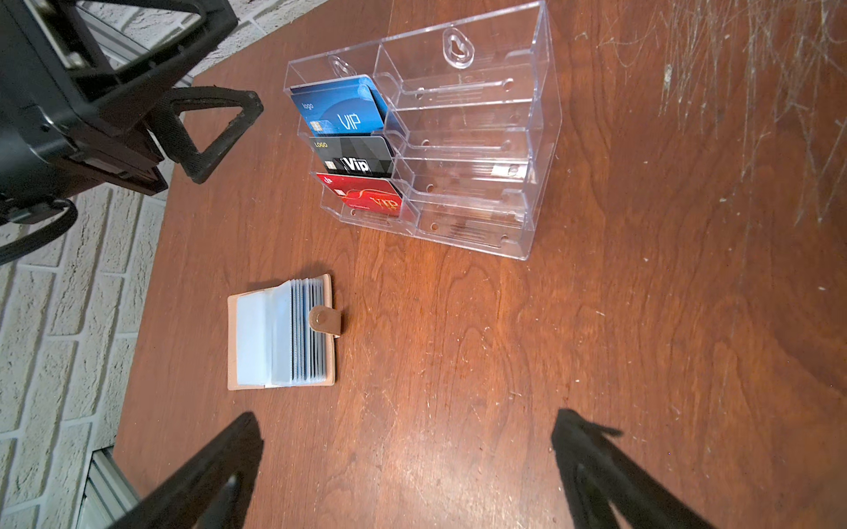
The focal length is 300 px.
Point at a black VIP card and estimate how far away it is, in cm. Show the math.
Location: (351, 155)
Endpoints: (351, 136), (351, 175)
Size in pixels = 175 - 136 = 39 px
True size ≈ 3.3 cm
Distance = focal length · true size / size in pixels = 300 · 3.3 / 39 = 25.4 cm
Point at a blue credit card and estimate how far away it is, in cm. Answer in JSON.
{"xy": [336, 105], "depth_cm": 22.2}
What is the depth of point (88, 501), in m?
0.56
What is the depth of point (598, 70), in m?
0.21
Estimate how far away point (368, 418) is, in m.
0.27
